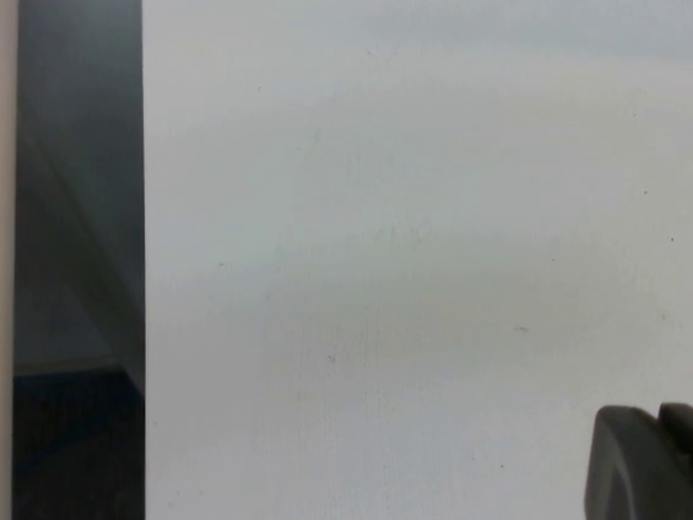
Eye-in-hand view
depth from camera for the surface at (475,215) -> Around 36.8cm.
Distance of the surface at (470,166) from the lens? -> Around 38.3cm.
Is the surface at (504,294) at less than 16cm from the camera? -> No.
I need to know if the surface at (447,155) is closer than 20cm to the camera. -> No.
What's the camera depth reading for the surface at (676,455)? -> Around 9.2cm.
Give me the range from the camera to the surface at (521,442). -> Around 30.8cm.
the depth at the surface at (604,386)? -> Around 32.0cm.
